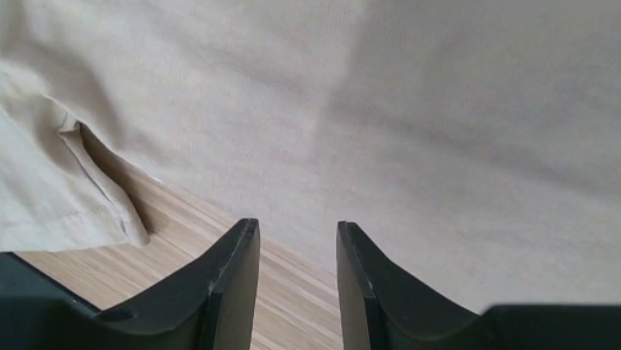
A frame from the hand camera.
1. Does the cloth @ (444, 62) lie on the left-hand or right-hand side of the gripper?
Right.
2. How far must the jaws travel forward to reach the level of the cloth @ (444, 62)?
4.3 cm.
